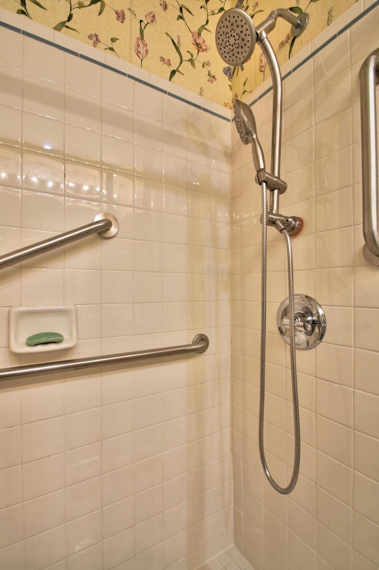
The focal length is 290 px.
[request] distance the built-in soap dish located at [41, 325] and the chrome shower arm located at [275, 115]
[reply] 73.4 centimetres
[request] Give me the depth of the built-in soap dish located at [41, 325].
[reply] 66.6 centimetres
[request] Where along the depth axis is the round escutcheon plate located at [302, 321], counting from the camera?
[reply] 70.9 centimetres
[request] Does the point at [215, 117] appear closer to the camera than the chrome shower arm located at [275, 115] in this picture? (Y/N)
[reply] N
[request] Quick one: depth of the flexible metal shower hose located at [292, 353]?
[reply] 67.9 centimetres
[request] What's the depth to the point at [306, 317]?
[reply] 70.4 centimetres
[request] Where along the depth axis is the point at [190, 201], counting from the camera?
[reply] 86.1 centimetres
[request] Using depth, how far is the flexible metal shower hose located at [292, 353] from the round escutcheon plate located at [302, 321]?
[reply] 8.4 centimetres
